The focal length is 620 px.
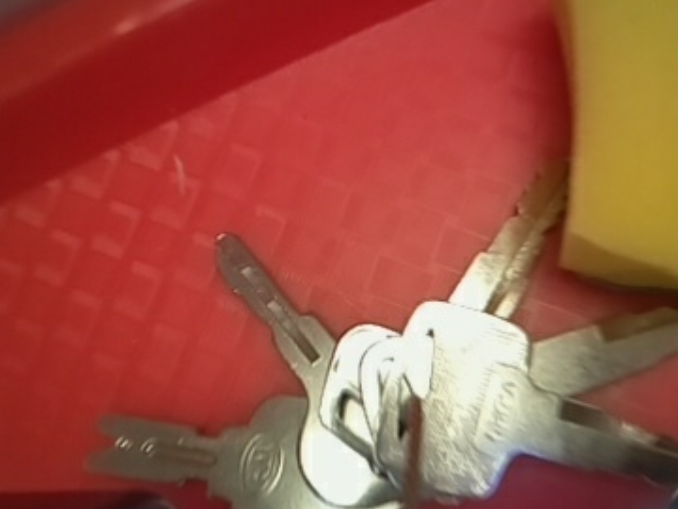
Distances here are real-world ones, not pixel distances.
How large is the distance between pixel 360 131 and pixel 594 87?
4.1 centimetres

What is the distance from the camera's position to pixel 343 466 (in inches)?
3.56

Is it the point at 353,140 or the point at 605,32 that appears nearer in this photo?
the point at 605,32

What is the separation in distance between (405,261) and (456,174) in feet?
0.05

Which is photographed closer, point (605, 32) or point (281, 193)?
point (605, 32)

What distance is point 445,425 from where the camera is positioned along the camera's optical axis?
86mm

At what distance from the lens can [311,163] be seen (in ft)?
0.35

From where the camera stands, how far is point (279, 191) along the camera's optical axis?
0.348ft

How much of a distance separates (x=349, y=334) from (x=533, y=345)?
0.03 meters

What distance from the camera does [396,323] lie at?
9.9 cm

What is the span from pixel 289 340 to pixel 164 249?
27 mm

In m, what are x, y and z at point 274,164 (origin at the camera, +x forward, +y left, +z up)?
(0.107, 0.011, 0.015)

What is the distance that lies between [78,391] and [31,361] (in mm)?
10

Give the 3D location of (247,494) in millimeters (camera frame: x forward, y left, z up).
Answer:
(93, 14, -36)

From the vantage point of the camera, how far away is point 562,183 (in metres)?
0.10

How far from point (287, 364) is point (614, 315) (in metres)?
0.05

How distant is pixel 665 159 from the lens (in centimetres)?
7.1

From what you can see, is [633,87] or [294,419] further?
[294,419]

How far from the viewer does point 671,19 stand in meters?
0.07

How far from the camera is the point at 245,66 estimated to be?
109 mm

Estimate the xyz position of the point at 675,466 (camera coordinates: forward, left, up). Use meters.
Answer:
(0.083, -0.048, -0.030)
